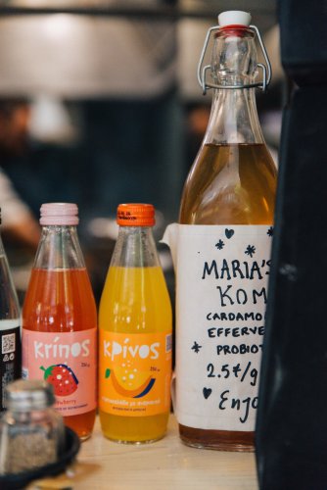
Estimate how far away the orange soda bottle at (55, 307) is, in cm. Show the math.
Edge pixels: (65, 202), (65, 423)
True span ≈ 24.1 cm
Span in pixels = 423 - 202 = 221 px
Focal length ≈ 600 px
Distance from the camera = focal length * true span / span in pixels = 600 * 24.1 / 221 = 65.4 cm
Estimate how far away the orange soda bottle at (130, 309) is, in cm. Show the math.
Edge pixels: (135, 203), (135, 443)
True span ≈ 26.2 cm
Span in pixels = 443 - 203 = 240 px
Distance from the camera = focal length * true span / span in pixels = 600 * 26.2 / 240 = 65.5 cm
